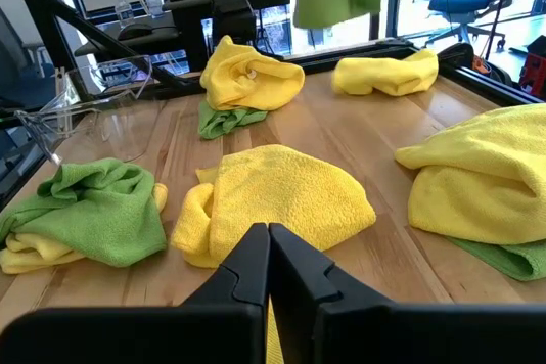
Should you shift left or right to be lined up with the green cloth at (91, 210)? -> Left.
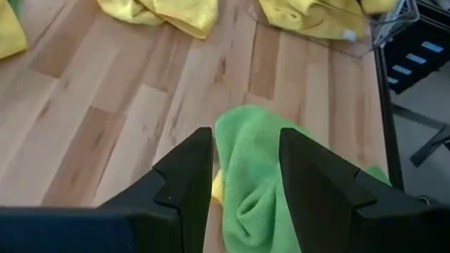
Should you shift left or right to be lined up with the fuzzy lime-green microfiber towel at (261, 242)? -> Right.
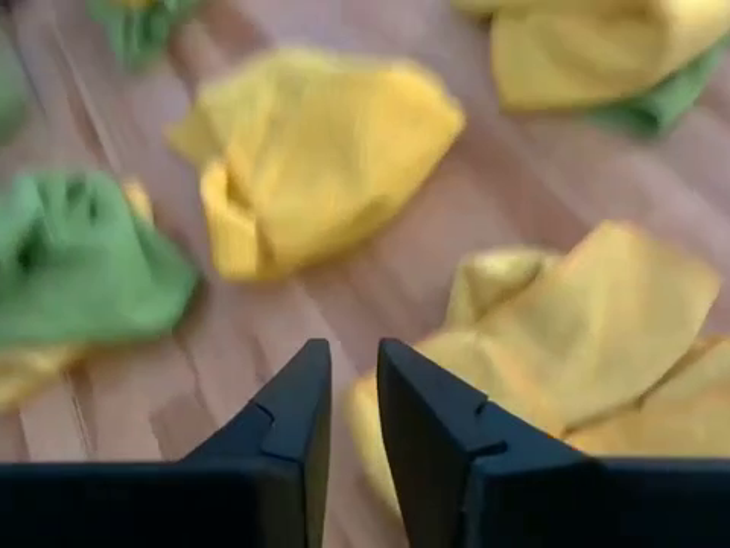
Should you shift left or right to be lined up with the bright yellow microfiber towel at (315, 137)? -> Left.
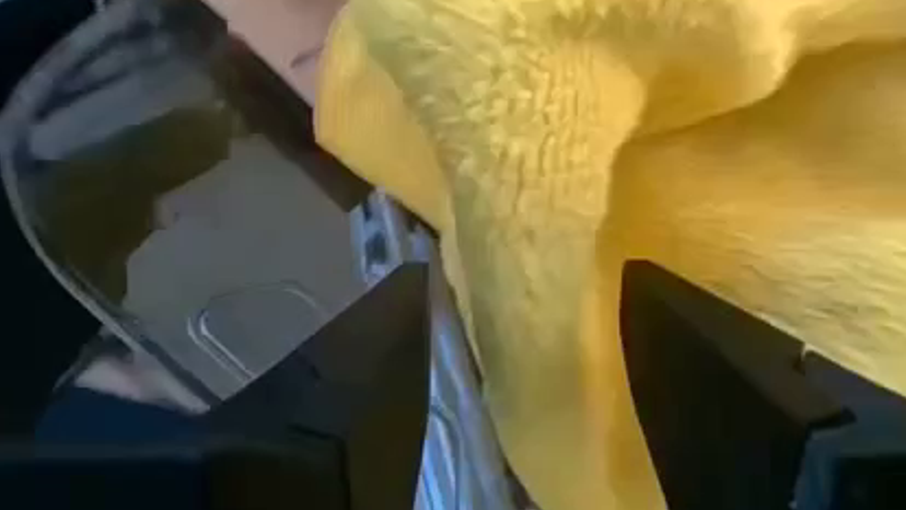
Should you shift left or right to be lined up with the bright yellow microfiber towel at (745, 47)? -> Right.
